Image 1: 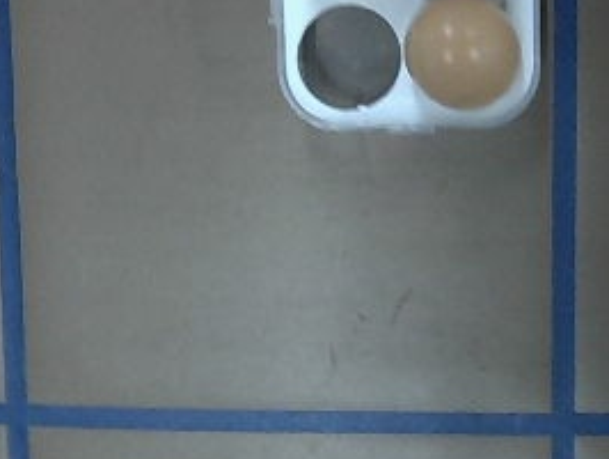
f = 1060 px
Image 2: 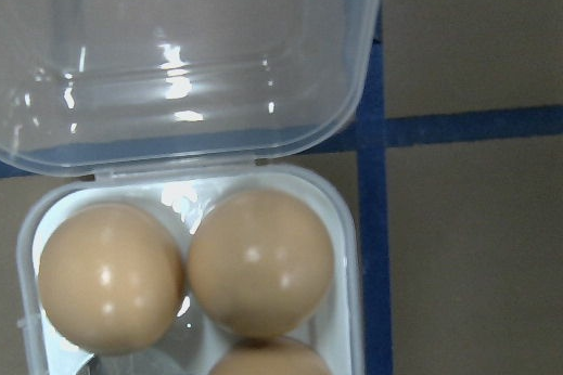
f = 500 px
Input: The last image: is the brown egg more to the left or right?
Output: left
